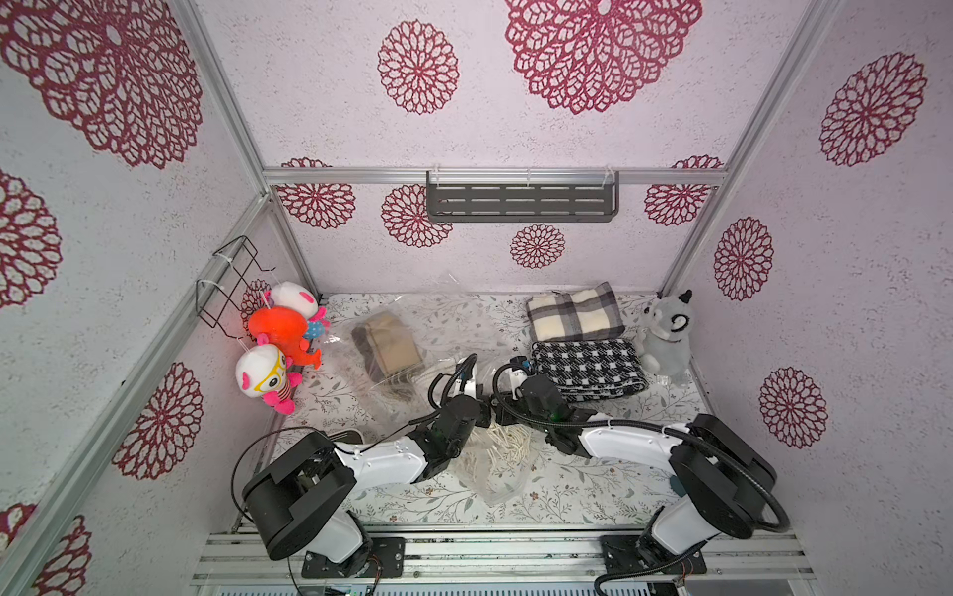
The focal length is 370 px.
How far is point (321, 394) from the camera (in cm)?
100.1
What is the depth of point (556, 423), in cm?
69.0
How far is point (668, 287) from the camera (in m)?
1.236
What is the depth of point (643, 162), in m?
0.943
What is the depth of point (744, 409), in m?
0.922
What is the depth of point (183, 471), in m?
0.719
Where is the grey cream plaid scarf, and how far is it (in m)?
(593, 312), 1.093 m
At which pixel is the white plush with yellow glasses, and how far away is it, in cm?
(263, 371), 81.4 cm
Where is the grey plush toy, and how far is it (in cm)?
(662, 341), 96.2 cm
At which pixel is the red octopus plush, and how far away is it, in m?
(287, 331), 0.910 m
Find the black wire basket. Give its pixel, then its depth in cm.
(220, 292), 76.6 cm
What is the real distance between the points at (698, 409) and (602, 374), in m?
0.269
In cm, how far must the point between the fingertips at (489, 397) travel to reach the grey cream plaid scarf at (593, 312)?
43.8
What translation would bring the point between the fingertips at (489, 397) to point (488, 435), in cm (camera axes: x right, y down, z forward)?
-0.4, 7.7, -5.0
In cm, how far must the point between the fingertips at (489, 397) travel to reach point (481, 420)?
10.5
